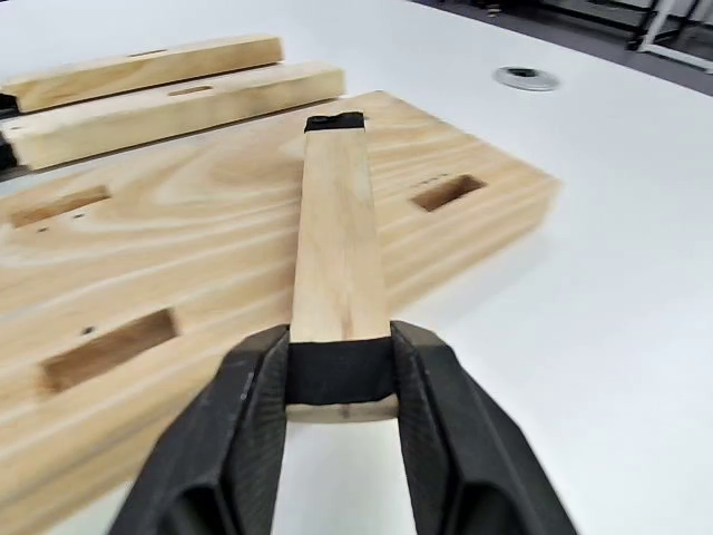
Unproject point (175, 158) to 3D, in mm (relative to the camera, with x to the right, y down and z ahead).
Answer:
(-91, -72, 176)

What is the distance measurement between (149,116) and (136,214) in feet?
0.41

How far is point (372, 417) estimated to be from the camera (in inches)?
3.43

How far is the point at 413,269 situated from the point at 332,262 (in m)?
0.04

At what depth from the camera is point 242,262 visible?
0.426ft

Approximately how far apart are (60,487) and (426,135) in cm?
22.1

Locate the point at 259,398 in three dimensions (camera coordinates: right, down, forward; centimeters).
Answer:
(-1.8, 2.0, 6.8)

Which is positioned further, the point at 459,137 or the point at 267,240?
the point at 459,137

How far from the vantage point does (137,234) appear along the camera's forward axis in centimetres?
14.0

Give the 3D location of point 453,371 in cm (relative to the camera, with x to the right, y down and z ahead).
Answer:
(2.1, 1.5, 6.9)

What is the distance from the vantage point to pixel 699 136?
26.9cm

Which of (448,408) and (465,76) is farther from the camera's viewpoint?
(465,76)

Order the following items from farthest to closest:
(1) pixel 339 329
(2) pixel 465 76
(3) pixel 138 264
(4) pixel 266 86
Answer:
(2) pixel 465 76
(4) pixel 266 86
(3) pixel 138 264
(1) pixel 339 329

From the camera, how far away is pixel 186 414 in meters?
0.06

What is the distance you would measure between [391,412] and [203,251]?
3.78 inches

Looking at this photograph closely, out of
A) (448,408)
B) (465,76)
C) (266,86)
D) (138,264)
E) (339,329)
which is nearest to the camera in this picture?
(448,408)

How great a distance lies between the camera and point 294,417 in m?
0.09

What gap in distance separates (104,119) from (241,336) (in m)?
0.21

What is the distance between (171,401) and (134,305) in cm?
4.0

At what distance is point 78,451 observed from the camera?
0.298 feet

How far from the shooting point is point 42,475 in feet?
0.29

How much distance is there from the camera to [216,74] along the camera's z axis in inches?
11.36

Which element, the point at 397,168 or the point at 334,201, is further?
the point at 397,168
